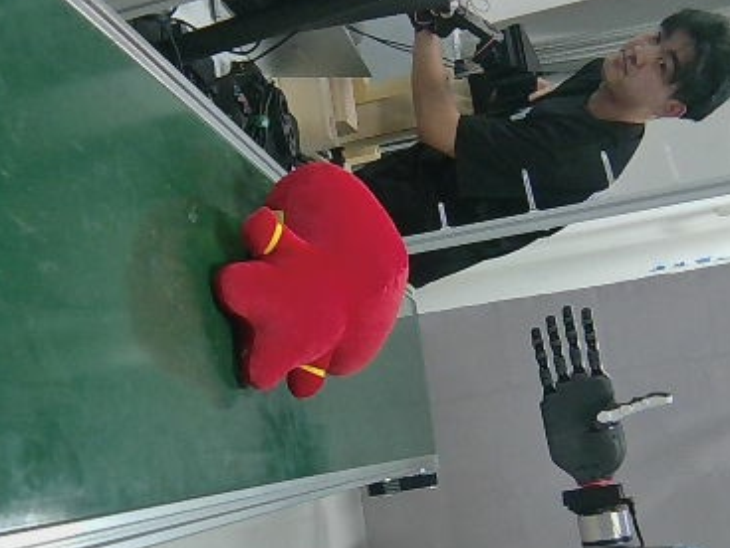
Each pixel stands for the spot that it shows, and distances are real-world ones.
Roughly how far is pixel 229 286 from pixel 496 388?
1.265 m

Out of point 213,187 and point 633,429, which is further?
point 633,429

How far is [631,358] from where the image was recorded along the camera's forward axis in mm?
1731

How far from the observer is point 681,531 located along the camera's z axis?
166.1 cm

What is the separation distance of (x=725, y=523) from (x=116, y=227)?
1489 mm

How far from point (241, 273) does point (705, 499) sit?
52.23 inches

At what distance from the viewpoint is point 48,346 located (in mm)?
372

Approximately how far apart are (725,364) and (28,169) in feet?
5.048

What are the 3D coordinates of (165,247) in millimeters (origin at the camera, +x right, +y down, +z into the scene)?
(-114, -15, 520)

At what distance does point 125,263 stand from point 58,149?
0.074 m

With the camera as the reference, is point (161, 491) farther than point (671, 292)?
No

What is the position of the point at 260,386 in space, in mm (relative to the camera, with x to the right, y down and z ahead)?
(-72, 78, 627)

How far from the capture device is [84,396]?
395 millimetres

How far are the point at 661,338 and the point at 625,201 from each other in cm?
26.7

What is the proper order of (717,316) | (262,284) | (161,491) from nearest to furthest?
1. (161,491)
2. (262,284)
3. (717,316)

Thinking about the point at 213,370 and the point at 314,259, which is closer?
the point at 213,370

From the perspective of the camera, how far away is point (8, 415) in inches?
13.16

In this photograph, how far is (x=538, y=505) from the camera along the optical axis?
174.3cm

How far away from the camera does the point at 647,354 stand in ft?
5.657

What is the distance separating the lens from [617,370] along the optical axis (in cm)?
173.7

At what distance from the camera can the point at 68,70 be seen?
43.9 cm

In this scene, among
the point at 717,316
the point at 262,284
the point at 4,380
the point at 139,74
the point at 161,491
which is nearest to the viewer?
the point at 4,380

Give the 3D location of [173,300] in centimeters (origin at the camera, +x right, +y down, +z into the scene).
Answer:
(-11.0, 1.5, 51.9)
